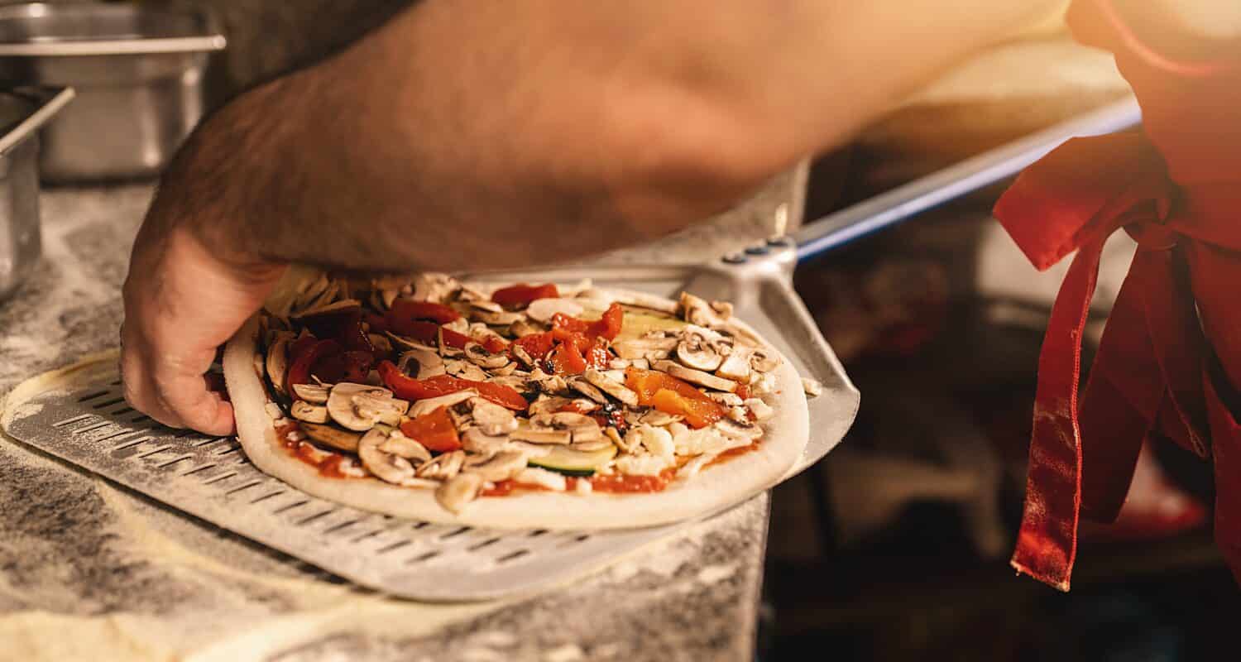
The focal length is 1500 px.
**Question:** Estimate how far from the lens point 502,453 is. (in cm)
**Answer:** 73.7

